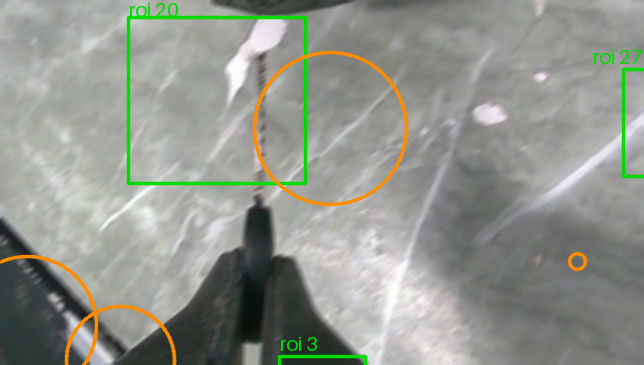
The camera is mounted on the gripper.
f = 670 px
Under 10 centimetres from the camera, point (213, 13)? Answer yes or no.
No.

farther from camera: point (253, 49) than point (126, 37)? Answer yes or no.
No.

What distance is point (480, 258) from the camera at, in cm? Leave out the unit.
17

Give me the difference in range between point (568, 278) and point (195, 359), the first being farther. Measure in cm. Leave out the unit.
7

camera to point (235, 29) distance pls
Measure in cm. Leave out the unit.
22

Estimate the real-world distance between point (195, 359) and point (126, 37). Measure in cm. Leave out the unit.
20

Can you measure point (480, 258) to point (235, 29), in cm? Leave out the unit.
11

